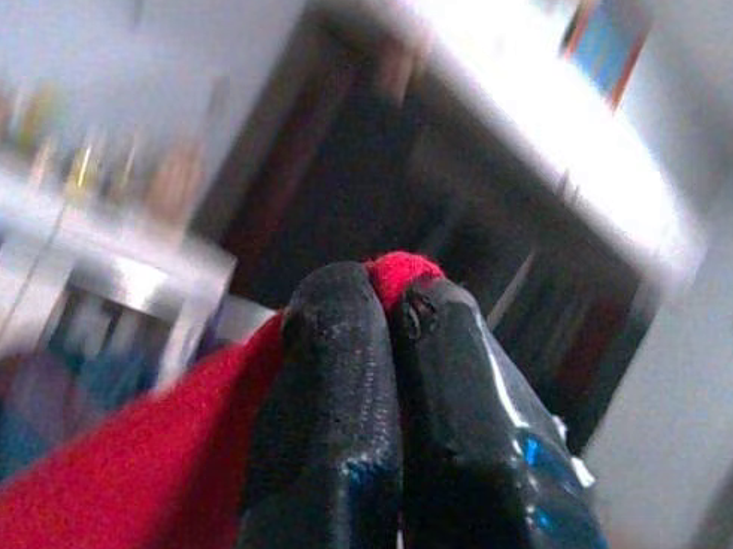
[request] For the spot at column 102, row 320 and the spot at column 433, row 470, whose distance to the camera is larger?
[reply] the spot at column 102, row 320
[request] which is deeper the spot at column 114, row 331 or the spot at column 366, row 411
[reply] the spot at column 114, row 331
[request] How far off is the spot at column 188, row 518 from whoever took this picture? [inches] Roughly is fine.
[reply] 3in
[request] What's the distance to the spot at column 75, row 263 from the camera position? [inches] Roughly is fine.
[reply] 40in
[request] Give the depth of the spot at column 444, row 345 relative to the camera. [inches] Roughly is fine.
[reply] 3in
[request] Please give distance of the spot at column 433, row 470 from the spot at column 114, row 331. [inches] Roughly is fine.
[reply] 44in
